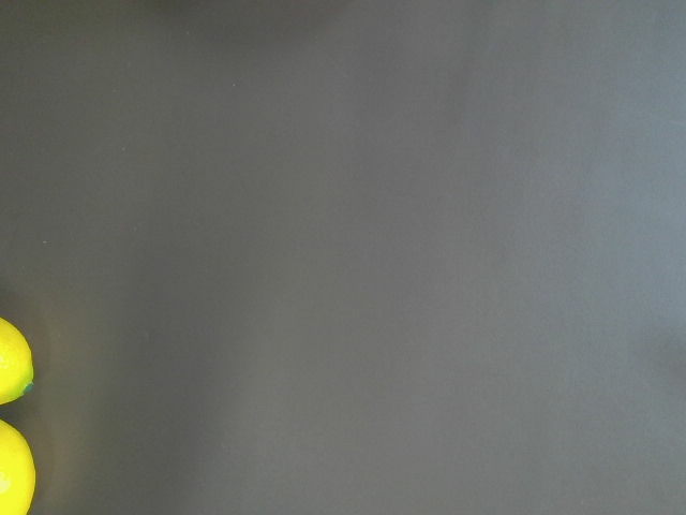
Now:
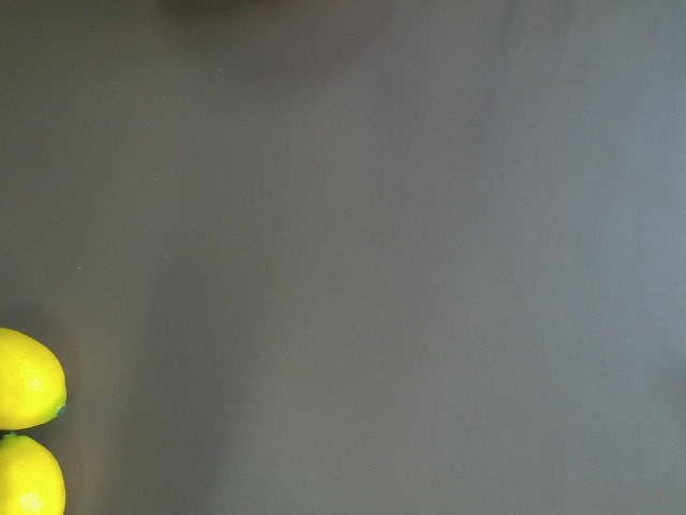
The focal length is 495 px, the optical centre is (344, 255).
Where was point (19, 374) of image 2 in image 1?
out of view
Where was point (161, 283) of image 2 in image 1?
[130, 256]
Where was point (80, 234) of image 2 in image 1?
[44, 206]
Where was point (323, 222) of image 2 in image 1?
[298, 191]
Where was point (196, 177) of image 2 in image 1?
[165, 145]
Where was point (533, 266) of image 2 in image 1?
[514, 234]
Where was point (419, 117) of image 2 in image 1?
[397, 80]
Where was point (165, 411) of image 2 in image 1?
[138, 388]
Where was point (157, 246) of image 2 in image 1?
[125, 217]
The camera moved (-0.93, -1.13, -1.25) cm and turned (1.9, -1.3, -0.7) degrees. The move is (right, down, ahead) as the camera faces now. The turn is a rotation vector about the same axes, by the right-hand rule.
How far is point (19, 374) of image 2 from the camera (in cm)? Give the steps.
Same point in image 1: out of view, so can't triangulate
Estimated depth ≈ 34.6 cm
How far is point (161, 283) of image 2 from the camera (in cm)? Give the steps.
Same point in image 1: (130, 256)
Lens distortion: small
Without the rotation = (130, 256) rotated by (-1.9, 1.3, 0.7) degrees = (143, 270)
Disparity in x = 143 - 161 = -18 px
Pixels from centre = 143 - 344 = -201 px
Depth = (focal length × move right - pixels from centre × move ahead) / disparity = (495 × (-0.93) - (-201) × (-1.25)) / (-18) = (-460.35 - 251.25) / (-18) = -711.6 / (-18) = 39.5 cm
